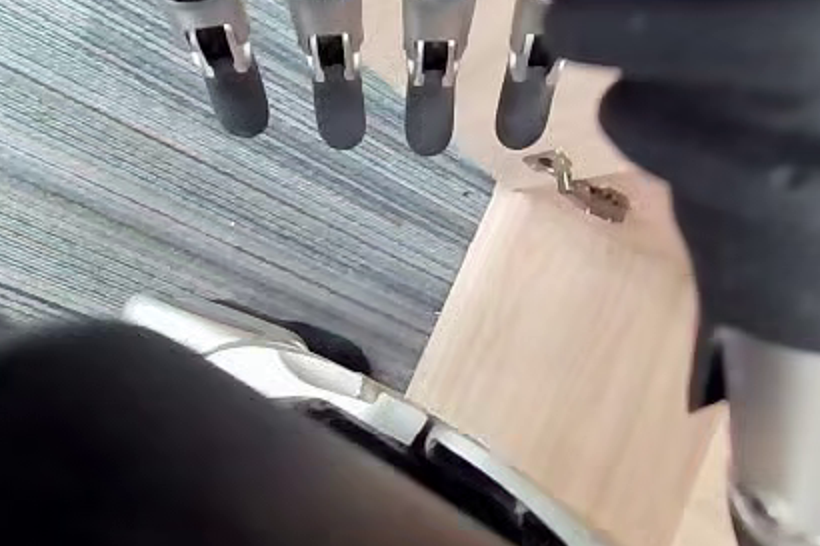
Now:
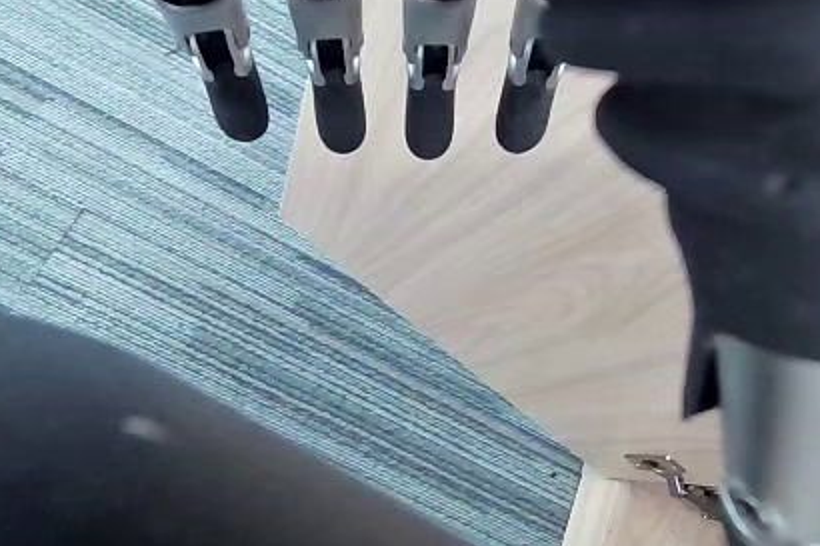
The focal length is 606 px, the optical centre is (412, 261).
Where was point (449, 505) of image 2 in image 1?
[363, 215]
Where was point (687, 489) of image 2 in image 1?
[574, 185]
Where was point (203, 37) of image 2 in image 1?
on the gripper
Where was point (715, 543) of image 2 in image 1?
[604, 252]
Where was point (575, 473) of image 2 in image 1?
[486, 193]
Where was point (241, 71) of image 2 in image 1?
on the gripper
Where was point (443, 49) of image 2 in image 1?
on the gripper
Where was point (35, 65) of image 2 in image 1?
out of view
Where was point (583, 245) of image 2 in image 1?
out of view
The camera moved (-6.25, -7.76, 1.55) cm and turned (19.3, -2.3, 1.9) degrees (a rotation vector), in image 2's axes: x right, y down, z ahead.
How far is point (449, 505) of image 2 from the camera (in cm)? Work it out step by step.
Same point in image 1: (363, 215)
Lens distortion: small
Without the rotation = (363, 215) rotated by (-19.3, 2.3, -1.9) degrees = (388, 424)
Shift in y = 424 - 505 = -81 px
Pixels from centre = 424 - 261 = 163 px
Depth = (focal length · move down - pixels from centre · move ahead) / shift = (606 · (-7.76) - 163 · 1.55) / (-81) = (-4702.56 - 252.65) / (-81) = -4955.21 / (-81) = 61.2 cm
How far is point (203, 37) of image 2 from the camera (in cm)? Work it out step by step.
Same point in image 1: it moves with the camera, so can't triangulate
Estimated depth ≈ 13.4 cm
